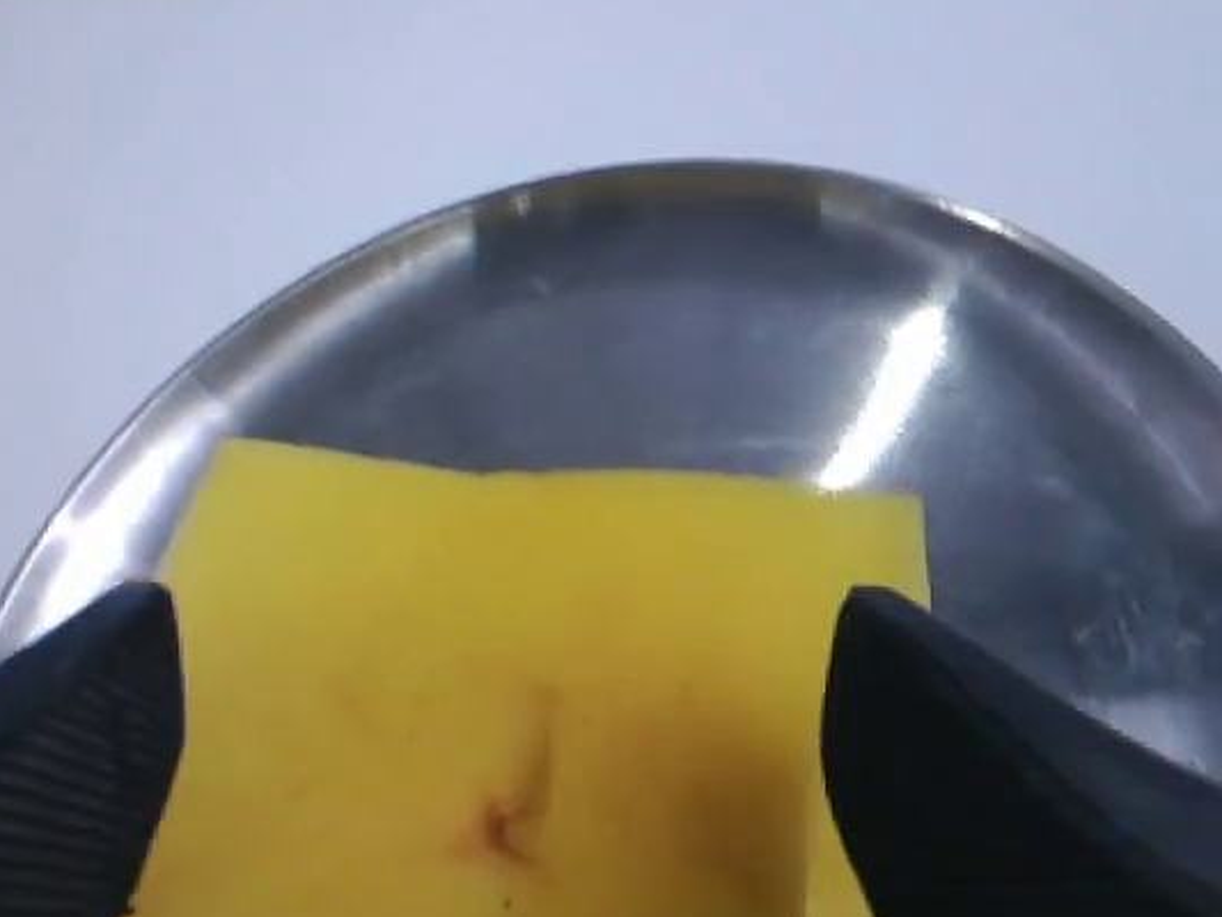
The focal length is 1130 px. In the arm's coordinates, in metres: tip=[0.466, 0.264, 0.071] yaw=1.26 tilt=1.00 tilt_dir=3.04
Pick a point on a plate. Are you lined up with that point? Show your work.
Plate: pixel (721, 340)
Where the gripper would land if it went straight down: (581, 822)
Gap right in the image ≈ 0.025 m
Gap up in the image ≈ 0.125 m
Image right, in the arm's axes = (cos(yaw), sin(yaw)) = (cos(1.26), sin(1.26)) = (0.306, 0.952)
Image up, in the arm's axes = (-sin(yaw), cos(yaw)) = (-0.952, 0.306)
Move = gap right × image right + gap up × image up = 0.025 × (0.306, 0.952) + 0.125 × (-0.952, 0.306) = (-0.111, 0.062) m
Target = tip + move = (0.466, 0.264) + (-0.111, 0.062) = (0.355, 0.326) m
Length of the move = √((-0.111)² + 0.062²) = 0.127 m
Lined up (within 0.02 m)? 0.127 ≥ 0.02, so no
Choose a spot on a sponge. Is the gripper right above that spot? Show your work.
Sponge: pixel (537, 569)
Where the gripper would land if it went straight down: (581, 822)
Gap right in the image ≈ -0.005 m
Gap up in the image ≈ 0.039 m
Image right, in the arm's axes = (cos(yaw), sin(yaw)) = (cos(1.26), sin(1.26)) = (0.306, 0.952)
Image up, in the arm's axes = (-sin(yaw), cos(yaw)) = (-0.952, 0.306)
Move = gap right × image right + gap up × image up = -0.005 × (0.306, 0.952) + 0.039 × (-0.952, 0.306) = (-0.039, 0.007) m
Target = tip + move = (0.466, 0.264) + (-0.039, 0.007) = (0.427, 0.271) m
Length of the move = √((-0.039)² + 0.007²) = 0.040 m
Lined up (within 0.02 m)? 0.040 ≥ 0.02, so no
